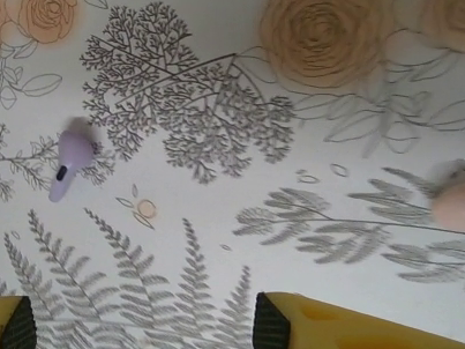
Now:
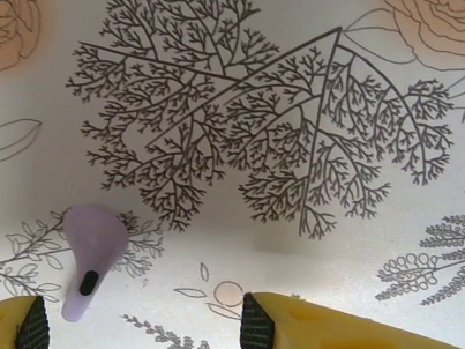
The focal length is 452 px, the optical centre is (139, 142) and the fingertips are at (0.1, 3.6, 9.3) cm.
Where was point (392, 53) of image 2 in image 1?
[263, 75]
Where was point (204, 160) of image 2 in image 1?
[146, 119]
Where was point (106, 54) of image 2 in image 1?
[104, 45]
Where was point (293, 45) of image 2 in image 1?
[207, 59]
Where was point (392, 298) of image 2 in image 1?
[243, 236]
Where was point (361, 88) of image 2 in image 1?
[242, 93]
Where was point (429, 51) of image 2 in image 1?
[285, 78]
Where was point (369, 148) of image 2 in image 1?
[242, 132]
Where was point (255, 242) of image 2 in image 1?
[167, 178]
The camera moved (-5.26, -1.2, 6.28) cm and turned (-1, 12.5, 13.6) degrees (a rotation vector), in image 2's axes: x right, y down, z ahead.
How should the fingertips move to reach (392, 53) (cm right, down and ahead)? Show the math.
Match in image 1: (263, 75)
Lens distortion: small
Corrected for the turn = (263, 75) rotated by (1, -12.5, -13.6) degrees = (143, 54)
Parallax in x = 143 - 392 = -249 px
Pixels from centre = 143 - 139 = 4 px
Depth = (focal length * move right - pixels from centre * move ahead) / parallax = (452 * (-5.26) - 4 * 6.28) / (-249) = (-2377.52 - 25.12) / (-249) = -2402.64 / (-249) = 9.6 cm
Right of the camera = (x - centre x) * depth / focal length = (392 - 139) * 9.6 / 452 = 5.4 cm
Down from the camera = (y - centre y) * depth / focal length = (53 - 142) * 9.6 / 452 = -1.9 cm
Offset = (right, down, depth) - fingertips = (5.4, -1.9, 9.6) - (0.1, 3.6, 9.3) = (5.3, -5.5, 0.3) cm
If I closed now, would that point be between the fingertips? no
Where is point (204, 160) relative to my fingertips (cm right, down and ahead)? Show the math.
Match in image 1: (146, 119)
Lens distortion: small
Corrected for the turn = (146, 119) rotated by (1, -12.5, -13.6) degrees = (40, 121)
Parallax in x = 40 - 204 = -164 px
Pixels from centre = 40 - 139 = -99 px
Depth = (focal length * move right - pixels from centre * move ahead) / parallax = (452 * (-5.26) - (-99) * 6.28) / (-164) = (-2377.52 - (-621.72)) / (-164) = -1755.8 / (-164) = 10.7 cm
Right of the camera = (x - centre x) * depth / focal length = (204 - 139) * 10.7 / 452 = 1.5 cm
Down from the camera = (y - centre y) * depth / focal length = (160 - 142) * 10.7 / 452 = 0.4 cm
Offset = (right, down, depth) - fingertips = (1.5, 0.4, 10.7) - (0.1, 3.6, 9.3) = (1.4, -3.2, 1.4) cm
If I closed now, would that point be between the fingertips? no
